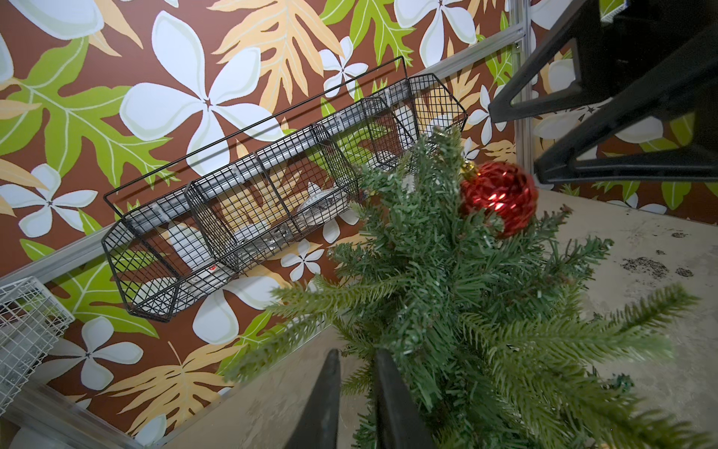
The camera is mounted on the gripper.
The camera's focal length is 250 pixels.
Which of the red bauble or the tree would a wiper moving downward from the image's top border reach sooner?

the red bauble

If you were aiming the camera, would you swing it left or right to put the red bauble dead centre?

right

